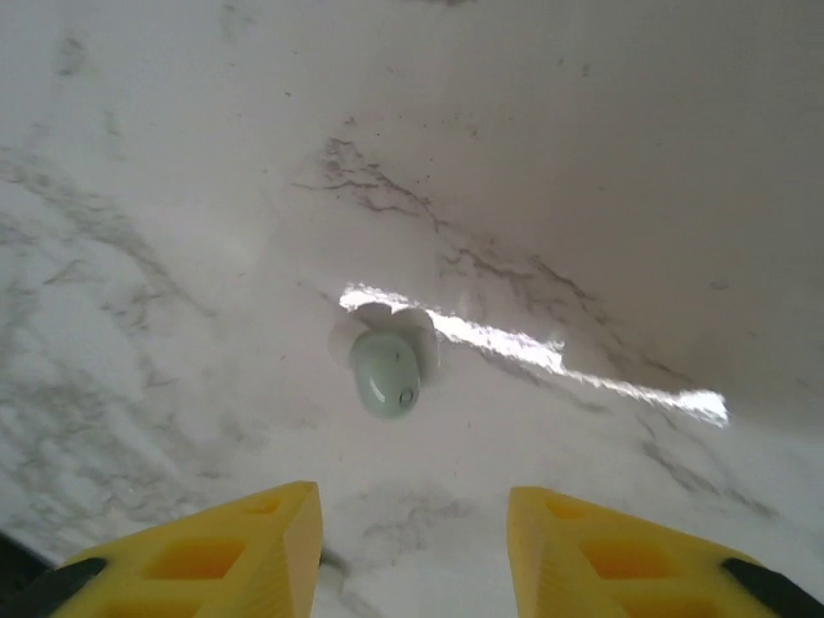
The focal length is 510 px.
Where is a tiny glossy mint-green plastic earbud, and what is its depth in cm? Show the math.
Position in the image: (381, 357)
Endpoints: (373, 331), (399, 416)
Size in pixels = √((399 - 373)² + (416 - 331)²) = 89 px
Physical size ≈ 2.1 cm
Depth = focal length · physical size / size in pixels = 510 · 2.1 / 89 = 12.0 cm
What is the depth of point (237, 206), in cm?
13.1
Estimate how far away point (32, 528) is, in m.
0.284
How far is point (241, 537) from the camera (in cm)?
7.0
